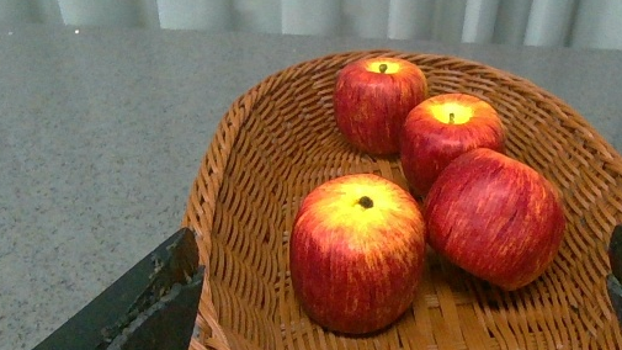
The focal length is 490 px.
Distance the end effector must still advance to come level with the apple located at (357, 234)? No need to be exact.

9 cm

